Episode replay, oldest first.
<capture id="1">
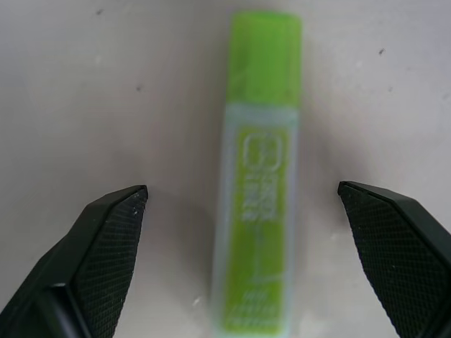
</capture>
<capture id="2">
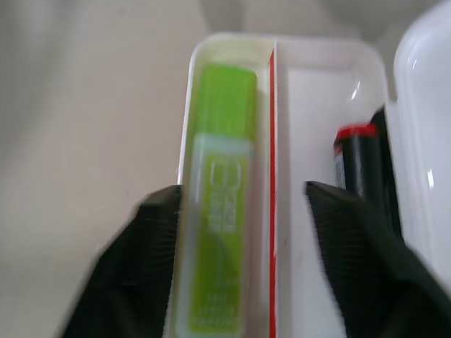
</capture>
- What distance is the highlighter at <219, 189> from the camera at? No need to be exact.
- ~0.12 m
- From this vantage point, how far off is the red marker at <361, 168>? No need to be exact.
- ~0.12 m
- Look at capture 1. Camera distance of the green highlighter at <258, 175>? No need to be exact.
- ~0.09 m
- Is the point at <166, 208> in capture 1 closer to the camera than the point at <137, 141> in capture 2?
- yes
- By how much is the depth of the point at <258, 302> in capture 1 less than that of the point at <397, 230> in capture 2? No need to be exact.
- 0.03 m
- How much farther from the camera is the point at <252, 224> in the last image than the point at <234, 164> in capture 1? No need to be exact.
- 0.04 m
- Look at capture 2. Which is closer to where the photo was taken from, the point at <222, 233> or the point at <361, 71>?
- the point at <222, 233>
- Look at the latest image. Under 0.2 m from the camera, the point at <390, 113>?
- yes
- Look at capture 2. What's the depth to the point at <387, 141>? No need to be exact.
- ~0.13 m
